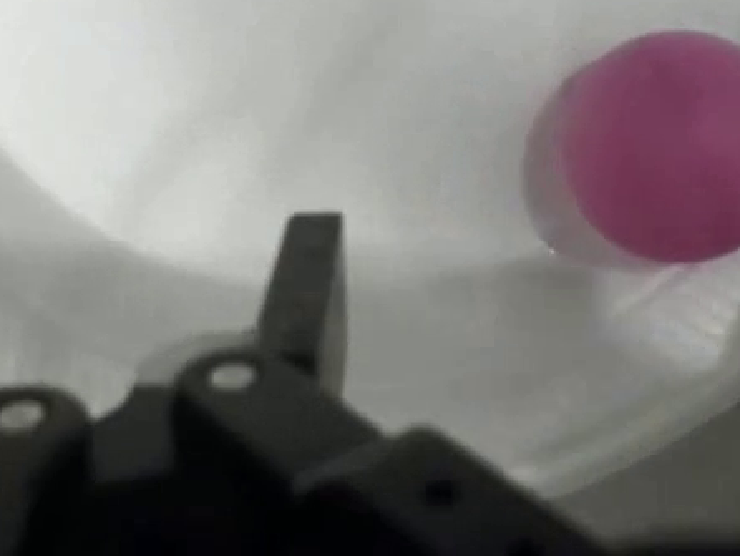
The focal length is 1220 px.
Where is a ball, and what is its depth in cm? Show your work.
Location: (681, 148)
Edges: (619, 45), (738, 250)
Size in the image = sqrt((738 - 619)^2 + (250 - 45)^2) = 237 px
True size ≈ 4.1 cm
Distance from the camera = focal length * true size / size in the image = 1220 * 4.1 / 237 = 21.1 cm
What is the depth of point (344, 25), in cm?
22.1
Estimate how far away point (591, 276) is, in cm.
23.3
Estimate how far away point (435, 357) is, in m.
0.229
